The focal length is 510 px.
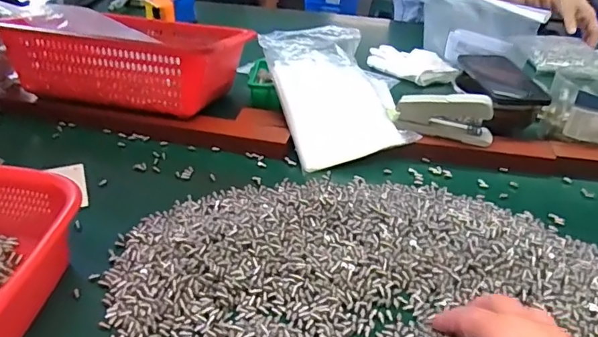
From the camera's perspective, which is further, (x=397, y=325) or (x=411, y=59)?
(x=411, y=59)

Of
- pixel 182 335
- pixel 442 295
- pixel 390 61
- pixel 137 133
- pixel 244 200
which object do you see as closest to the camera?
pixel 182 335

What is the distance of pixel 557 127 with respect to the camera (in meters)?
0.686

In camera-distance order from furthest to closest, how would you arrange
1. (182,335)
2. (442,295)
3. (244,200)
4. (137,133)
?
(137,133) → (244,200) → (442,295) → (182,335)

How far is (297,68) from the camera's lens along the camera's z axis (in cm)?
70.2

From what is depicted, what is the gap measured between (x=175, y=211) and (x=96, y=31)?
35.3cm

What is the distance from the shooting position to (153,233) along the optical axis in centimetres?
49.2

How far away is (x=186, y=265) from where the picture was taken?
44.0cm

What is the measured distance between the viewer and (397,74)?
87.6 cm

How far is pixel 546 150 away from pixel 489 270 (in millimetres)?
247

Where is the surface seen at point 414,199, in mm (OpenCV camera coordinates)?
(126, 34, 555)

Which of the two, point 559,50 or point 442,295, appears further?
point 559,50

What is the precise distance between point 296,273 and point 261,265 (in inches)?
1.27

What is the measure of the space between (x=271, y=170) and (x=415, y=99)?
0.211m

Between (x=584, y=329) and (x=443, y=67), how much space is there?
1.852ft

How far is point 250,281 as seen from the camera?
0.443m

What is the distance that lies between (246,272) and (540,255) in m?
0.269

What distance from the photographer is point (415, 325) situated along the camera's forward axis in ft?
1.372

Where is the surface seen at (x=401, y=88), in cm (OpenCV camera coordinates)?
(17.2, -13.4, 84.6)

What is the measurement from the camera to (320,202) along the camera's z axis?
21.23 inches

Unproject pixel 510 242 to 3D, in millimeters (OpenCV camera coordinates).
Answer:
(198, 69, 475)

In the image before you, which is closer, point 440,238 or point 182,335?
point 182,335

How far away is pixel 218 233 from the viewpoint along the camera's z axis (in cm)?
46.9
